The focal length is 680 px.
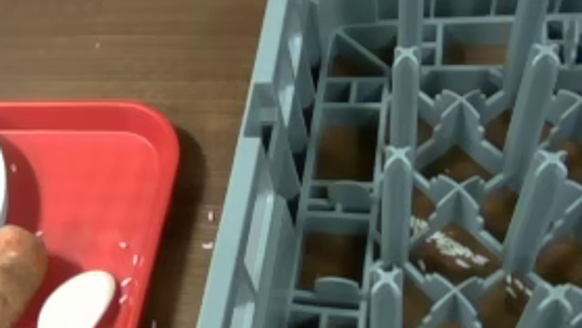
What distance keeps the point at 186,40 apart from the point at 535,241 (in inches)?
10.38

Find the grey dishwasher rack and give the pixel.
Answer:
[236,314]

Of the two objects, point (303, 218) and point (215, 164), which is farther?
point (215, 164)

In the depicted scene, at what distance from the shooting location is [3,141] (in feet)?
1.396

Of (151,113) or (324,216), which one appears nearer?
(324,216)

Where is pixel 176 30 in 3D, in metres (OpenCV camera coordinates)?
(-0.081, -0.092, 0.472)

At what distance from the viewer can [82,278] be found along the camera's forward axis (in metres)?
0.351

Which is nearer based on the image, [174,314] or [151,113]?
[174,314]

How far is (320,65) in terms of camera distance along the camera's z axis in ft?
1.333

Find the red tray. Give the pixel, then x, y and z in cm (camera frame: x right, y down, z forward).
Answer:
(111, 174), at (-10.9, 0.6, 39.9)

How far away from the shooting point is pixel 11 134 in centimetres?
42.9

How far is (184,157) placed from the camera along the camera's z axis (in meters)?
0.403

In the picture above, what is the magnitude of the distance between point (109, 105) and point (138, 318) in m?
0.142

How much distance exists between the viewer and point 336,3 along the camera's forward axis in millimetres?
409

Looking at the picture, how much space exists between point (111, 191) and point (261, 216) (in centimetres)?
14.7

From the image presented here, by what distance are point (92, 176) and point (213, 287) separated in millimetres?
190

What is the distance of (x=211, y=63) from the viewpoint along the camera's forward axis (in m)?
0.447

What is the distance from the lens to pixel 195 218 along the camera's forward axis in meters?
0.376

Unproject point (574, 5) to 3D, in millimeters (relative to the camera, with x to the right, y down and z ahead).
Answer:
(149, -84, 408)

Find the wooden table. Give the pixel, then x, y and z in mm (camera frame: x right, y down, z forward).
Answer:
[88,30], at (-148, -98, 486)
